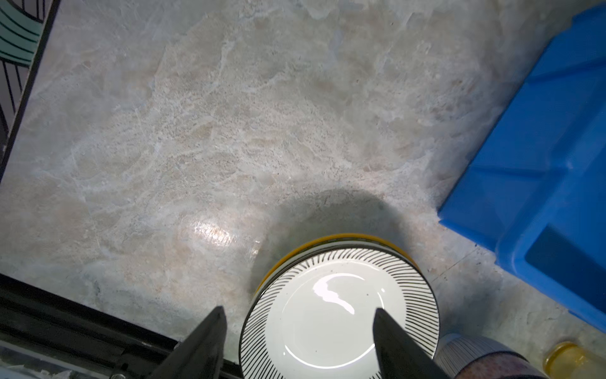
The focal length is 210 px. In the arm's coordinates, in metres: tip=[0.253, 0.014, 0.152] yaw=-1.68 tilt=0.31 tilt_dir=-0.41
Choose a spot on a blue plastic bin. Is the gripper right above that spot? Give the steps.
Blue plastic bin: pixel (525, 203)
Spot straight below the gripper: (284, 219)
Gap right in the picture ≈ 0.183 m
Gap up in the picture ≈ 0.031 m
Picture right, in the arm's axes = (cos(yaw), sin(yaw)) = (cos(-1.68), sin(-1.68)) = (-0.109, -0.994)
Picture up, in the arm's axes = (-sin(yaw), cos(yaw)) = (0.994, -0.109)
Move = gap right · picture right + gap up · picture up = 0.183 · (-0.109, -0.994) + 0.031 · (0.994, -0.109) = (0.011, -0.185) m
Goal = tip + move = (0.253, 0.014) + (0.011, -0.185) = (0.264, -0.171) m
Distance to move = √(0.011² + (-0.185)²) = 0.185 m
Lined up (within 0.02 m)? 0.185 ≥ 0.02, so no
